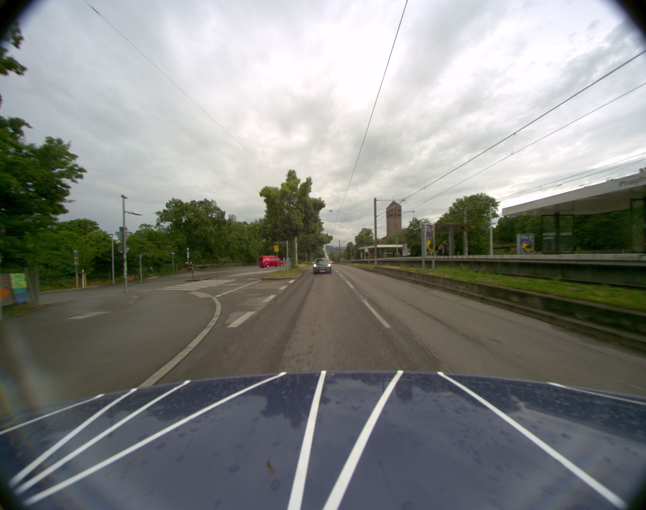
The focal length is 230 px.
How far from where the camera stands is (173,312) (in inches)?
292

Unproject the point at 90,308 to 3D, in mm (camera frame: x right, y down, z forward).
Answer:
(-8972, 1964, 8721)

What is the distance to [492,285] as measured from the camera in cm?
729

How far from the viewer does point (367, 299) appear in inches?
331

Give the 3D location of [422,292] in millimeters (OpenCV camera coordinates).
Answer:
(4078, 1458, 9394)

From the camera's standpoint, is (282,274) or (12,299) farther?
(282,274)

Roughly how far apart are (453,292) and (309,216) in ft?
62.8

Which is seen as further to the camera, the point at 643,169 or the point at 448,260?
the point at 643,169

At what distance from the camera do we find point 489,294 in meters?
6.79

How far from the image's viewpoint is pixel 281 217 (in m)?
24.3

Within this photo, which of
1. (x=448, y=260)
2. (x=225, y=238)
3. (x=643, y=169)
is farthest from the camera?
(x=643, y=169)

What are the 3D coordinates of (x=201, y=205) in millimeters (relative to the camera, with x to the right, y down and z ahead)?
(-24847, -10489, 45999)

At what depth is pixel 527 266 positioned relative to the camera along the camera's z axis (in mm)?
11848

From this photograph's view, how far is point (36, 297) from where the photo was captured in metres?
9.02

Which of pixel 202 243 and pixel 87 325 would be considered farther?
pixel 202 243

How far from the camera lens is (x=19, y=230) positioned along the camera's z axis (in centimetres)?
791

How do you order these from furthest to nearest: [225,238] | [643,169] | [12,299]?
[643,169] > [225,238] > [12,299]

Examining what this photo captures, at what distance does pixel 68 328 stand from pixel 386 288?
10.7 m

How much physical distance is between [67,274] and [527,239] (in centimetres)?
5170

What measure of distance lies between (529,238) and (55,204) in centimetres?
3342

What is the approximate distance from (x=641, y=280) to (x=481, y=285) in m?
5.41

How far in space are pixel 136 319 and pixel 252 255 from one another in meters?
63.0

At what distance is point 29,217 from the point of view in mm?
8722
